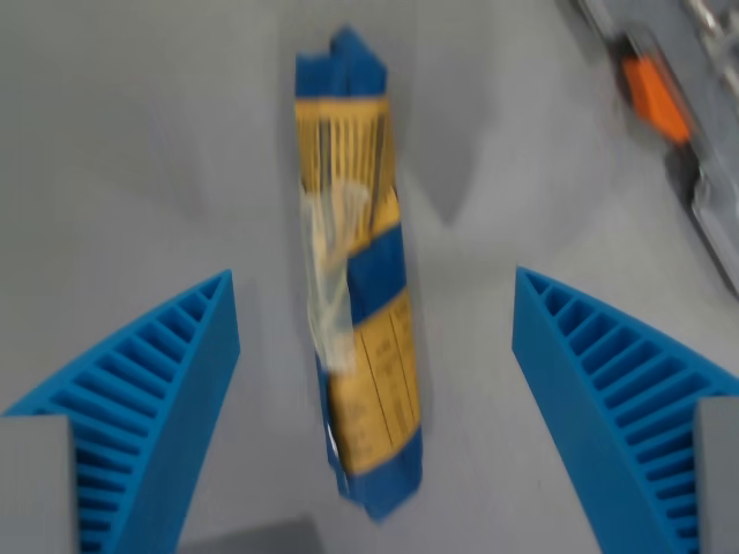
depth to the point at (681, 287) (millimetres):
246
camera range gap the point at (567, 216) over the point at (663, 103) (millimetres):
33
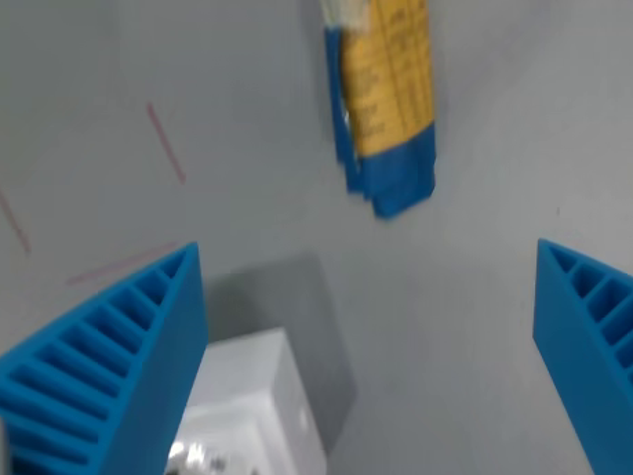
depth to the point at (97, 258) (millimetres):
322
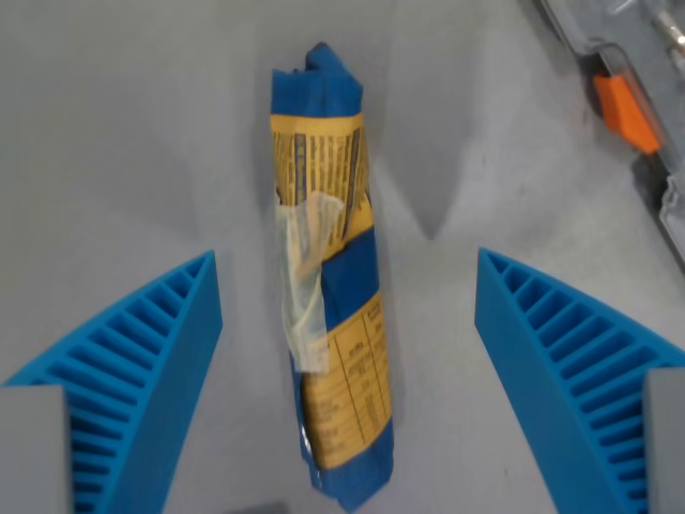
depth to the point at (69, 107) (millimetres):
209
